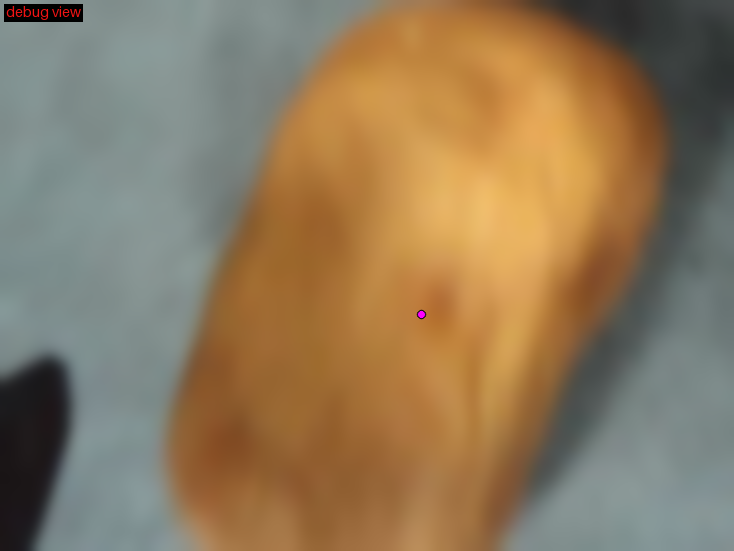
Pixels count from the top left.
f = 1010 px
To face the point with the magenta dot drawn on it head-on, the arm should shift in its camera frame up.
